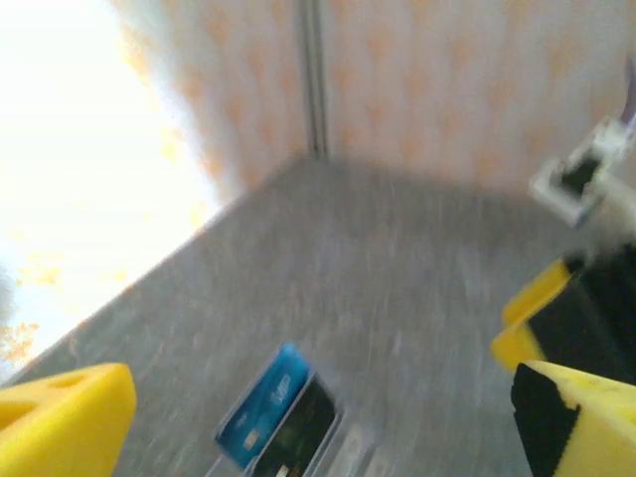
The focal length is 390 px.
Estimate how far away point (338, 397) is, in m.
0.409
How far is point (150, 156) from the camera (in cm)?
54.0
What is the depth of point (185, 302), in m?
0.531
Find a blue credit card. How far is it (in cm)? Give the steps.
Location: (254, 419)
Opposite edges: (228, 456), (302, 357)
Apparent span = sqrt((302 - 228)^2 + (456 - 357)^2) = 124 px
Actual span: about 9.2 cm
Distance = focal length * actual span / apparent span = 390 * 9.2 / 124 = 28.9 cm
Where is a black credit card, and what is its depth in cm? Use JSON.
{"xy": [288, 456], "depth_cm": 29.3}
